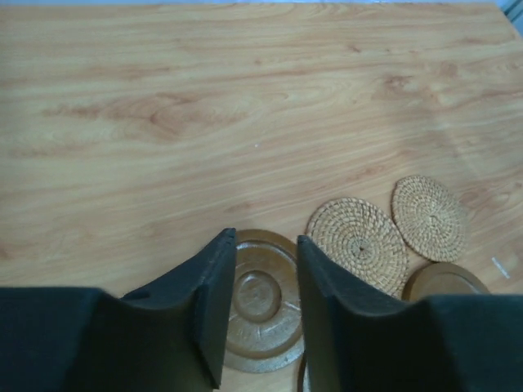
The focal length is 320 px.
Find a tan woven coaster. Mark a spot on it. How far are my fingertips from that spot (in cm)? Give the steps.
Where the fingertips would meet: pixel (264, 238), depth ≈ 14.9 cm
Tan woven coaster: pixel (355, 233), depth ≈ 30.4 cm
Ahead = object depth − fingertip depth = 30.4 − 14.9 = 15.5 cm
Right of the fingertips ≈ 8.5 cm
Down from the fingertips ≈ 1.4 cm
Straight-line distance = √(ahead² + right² + down²) = √(15.5² + 8.5² + 1.4²) = 17.7 cm
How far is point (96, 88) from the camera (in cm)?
29.3
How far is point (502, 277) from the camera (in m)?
0.34
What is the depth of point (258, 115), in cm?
33.5
